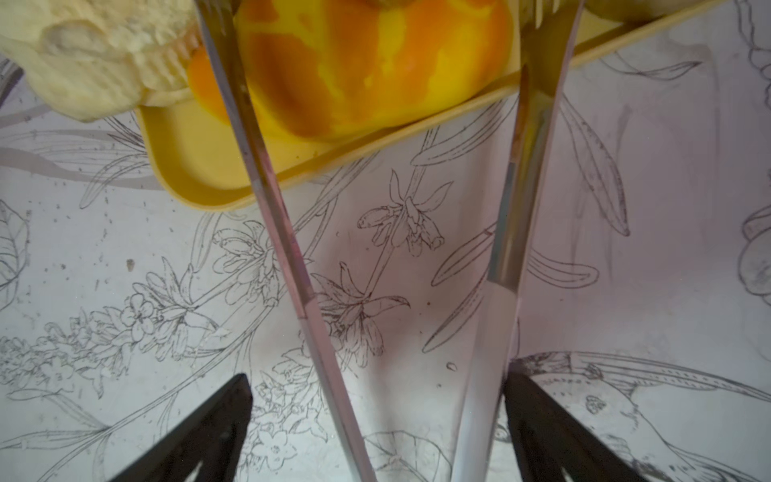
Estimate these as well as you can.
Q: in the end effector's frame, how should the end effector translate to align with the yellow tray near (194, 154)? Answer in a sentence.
I'd say 9.3 centimetres left and 6.2 centimetres up.
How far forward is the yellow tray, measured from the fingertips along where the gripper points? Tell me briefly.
7.3 centimetres forward.
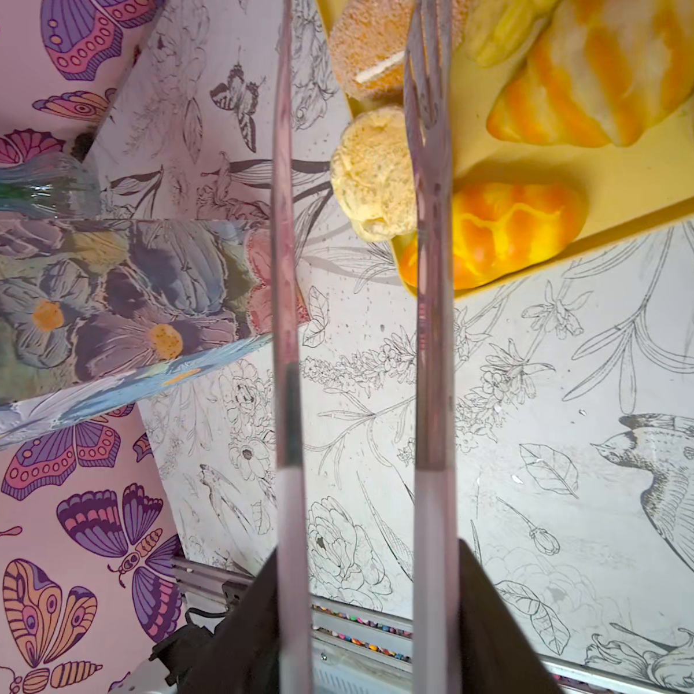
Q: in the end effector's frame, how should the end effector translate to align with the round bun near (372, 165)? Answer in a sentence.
I'd say 0.2 centimetres left and 6.9 centimetres up.
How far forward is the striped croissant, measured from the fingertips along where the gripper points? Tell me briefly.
15.9 centimetres forward.
